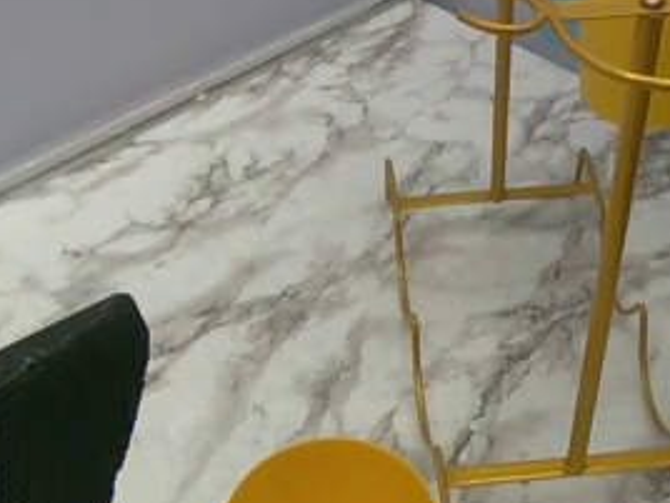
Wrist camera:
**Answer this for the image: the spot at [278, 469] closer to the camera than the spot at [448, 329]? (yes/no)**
yes

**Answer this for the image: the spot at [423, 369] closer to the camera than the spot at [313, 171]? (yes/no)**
yes

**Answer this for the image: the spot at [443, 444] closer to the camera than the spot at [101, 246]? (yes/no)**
yes

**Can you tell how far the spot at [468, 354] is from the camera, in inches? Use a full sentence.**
The camera is separated from the spot at [468, 354] by 25.7 inches.

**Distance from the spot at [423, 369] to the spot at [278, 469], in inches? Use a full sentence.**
From the spot at [278, 469] to the spot at [423, 369] it is 9.9 inches.

